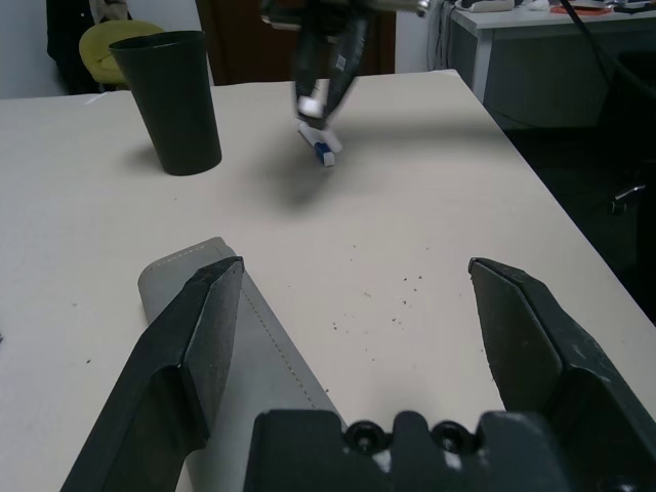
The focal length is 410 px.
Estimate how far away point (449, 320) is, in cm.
22.6
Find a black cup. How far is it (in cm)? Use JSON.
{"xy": [162, 66], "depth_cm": 36.4}
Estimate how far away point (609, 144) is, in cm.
205.1
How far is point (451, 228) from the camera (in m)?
0.30
